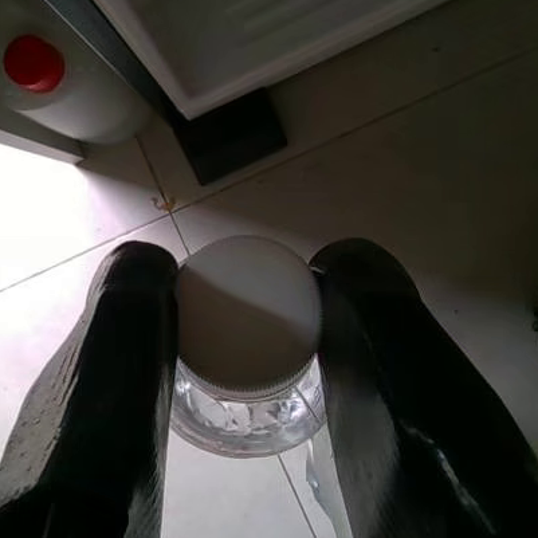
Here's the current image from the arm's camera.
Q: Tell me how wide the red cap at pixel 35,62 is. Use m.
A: 0.045
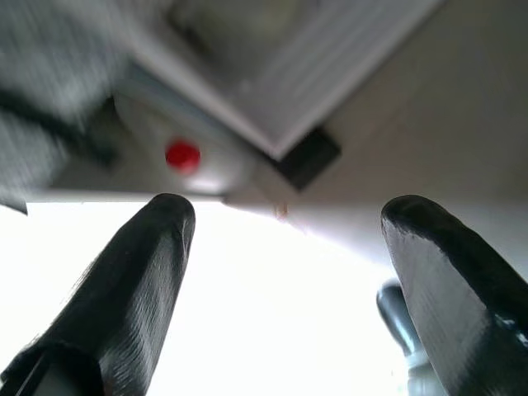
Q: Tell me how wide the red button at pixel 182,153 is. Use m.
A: 0.047
